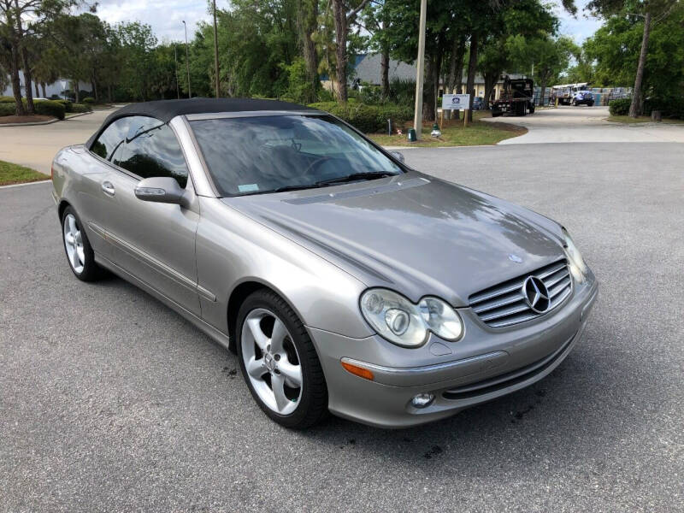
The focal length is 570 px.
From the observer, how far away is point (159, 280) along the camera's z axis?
11.9 feet

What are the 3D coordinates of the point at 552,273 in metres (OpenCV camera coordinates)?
(1.08, 0.09, 2.90)

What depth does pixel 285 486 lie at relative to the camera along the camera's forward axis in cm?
241

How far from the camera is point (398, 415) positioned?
7.84 feet

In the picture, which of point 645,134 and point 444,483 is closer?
point 444,483

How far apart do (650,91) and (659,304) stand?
136ft

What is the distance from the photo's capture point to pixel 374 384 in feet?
7.67

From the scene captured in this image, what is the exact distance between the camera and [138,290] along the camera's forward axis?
188 inches

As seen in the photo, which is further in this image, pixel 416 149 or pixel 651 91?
pixel 651 91

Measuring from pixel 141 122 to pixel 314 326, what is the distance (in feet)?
8.28

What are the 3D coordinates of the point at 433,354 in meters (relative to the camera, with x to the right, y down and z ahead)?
(0.38, 0.40, 2.31)

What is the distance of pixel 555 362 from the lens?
2.82m

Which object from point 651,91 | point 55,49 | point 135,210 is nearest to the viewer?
point 135,210

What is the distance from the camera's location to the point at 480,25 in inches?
977

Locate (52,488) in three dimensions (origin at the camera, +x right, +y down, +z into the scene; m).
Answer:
(-1.23, 0.99, 2.41)

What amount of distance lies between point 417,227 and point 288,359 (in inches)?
37.8

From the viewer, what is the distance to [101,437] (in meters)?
2.77

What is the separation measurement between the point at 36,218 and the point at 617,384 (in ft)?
24.0

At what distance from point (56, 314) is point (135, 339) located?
35.2 inches

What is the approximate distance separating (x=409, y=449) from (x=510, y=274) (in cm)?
95

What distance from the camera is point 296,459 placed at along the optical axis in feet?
8.50

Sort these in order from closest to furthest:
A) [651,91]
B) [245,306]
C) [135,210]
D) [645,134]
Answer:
1. [245,306]
2. [135,210]
3. [645,134]
4. [651,91]
